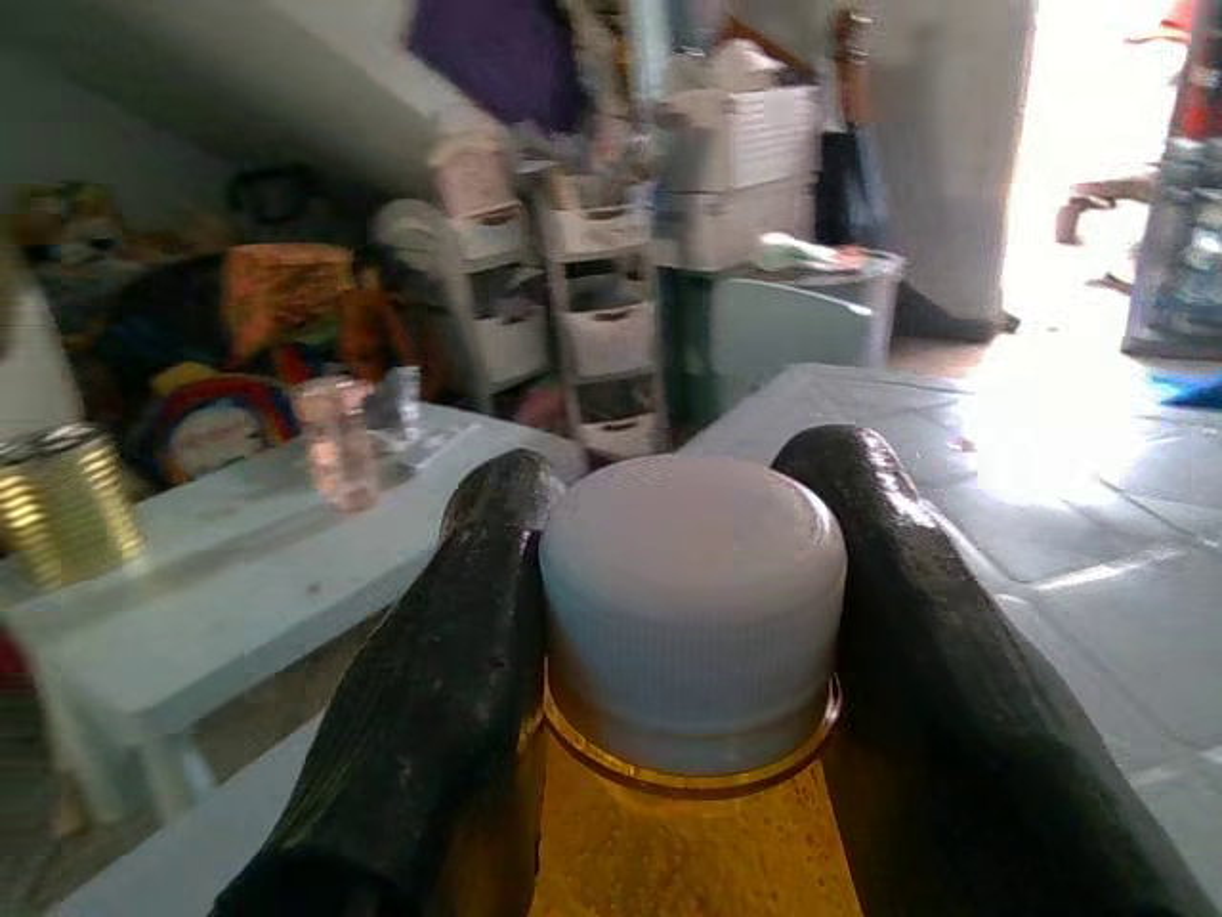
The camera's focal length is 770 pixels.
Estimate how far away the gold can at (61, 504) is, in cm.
100.7
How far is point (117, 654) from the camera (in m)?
0.848
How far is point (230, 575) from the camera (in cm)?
95.6
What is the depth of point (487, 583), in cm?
6.3
